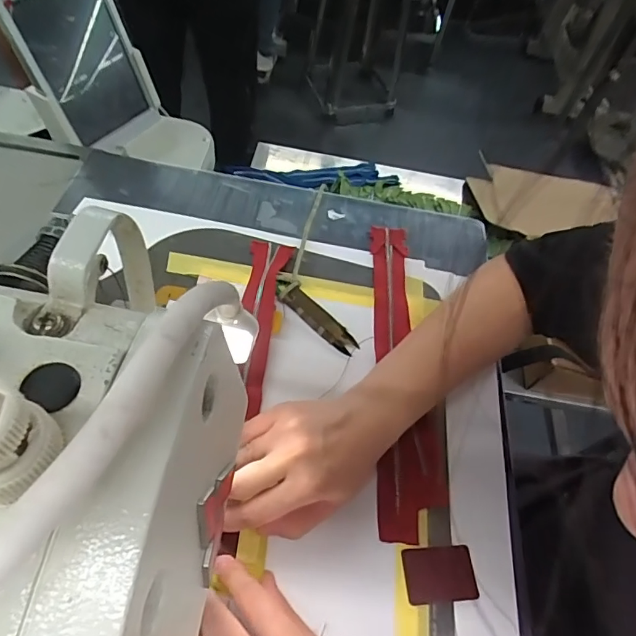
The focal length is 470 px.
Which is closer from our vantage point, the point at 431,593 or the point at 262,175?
the point at 431,593

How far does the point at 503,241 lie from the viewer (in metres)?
0.87

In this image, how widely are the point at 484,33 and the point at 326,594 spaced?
265.1 centimetres

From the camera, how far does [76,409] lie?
0.11 metres

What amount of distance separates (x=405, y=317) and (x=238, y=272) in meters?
0.17

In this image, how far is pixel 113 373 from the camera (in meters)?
0.11

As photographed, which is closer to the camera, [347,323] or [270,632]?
[270,632]

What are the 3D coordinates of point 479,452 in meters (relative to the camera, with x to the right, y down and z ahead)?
(0.139, 0.116, 0.406)

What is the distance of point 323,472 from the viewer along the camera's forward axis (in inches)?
11.94

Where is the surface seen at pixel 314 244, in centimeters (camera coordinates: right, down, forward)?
(-0.4, -7.7, 49.4)

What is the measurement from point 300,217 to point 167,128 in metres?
0.36

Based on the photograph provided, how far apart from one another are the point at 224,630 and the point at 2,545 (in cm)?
21.8

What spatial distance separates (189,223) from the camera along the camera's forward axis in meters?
0.50

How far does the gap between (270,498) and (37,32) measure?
2.003 feet

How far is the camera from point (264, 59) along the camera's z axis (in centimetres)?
229.9

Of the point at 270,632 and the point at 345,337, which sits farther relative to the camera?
the point at 345,337

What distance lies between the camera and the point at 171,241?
1.540 ft

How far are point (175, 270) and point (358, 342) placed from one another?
18.9 cm

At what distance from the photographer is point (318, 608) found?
0.31 m

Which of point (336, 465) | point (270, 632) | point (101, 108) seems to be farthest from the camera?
point (101, 108)

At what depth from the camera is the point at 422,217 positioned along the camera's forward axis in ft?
1.74

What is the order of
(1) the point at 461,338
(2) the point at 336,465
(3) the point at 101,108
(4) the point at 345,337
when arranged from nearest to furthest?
1. (2) the point at 336,465
2. (1) the point at 461,338
3. (4) the point at 345,337
4. (3) the point at 101,108

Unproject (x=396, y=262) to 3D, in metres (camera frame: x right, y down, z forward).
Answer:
(0.082, -0.057, 0.488)
